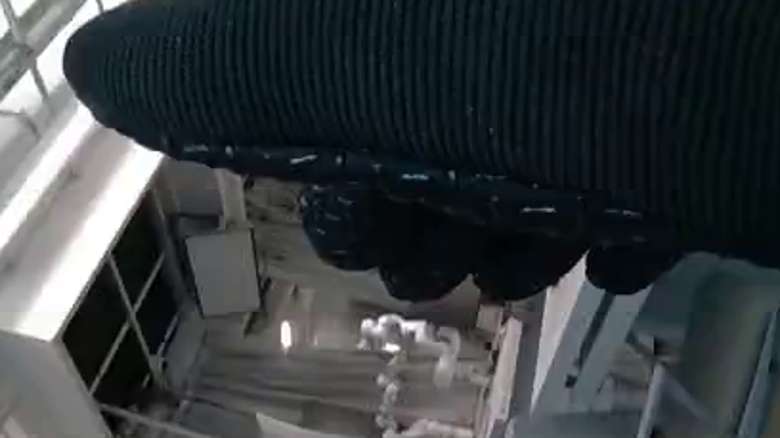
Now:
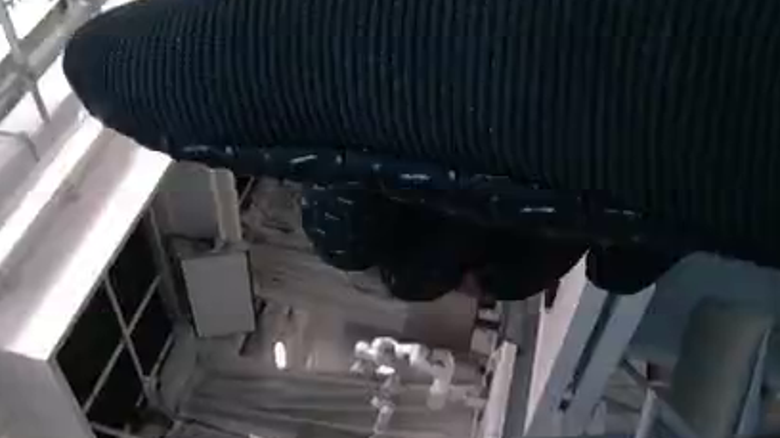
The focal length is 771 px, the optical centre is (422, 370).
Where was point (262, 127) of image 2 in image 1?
on the gripper
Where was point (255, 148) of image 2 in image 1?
on the gripper
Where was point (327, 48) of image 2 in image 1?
moved
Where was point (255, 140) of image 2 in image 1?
on the gripper
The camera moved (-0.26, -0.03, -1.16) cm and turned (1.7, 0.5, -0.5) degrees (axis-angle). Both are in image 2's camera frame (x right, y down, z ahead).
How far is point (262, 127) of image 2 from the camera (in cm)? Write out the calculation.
In image 1: it moves with the camera, so can't triangulate
Depth ≈ 9.6 cm
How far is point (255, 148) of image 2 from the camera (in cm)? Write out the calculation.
In image 1: it moves with the camera, so can't triangulate
Depth ≈ 9.8 cm
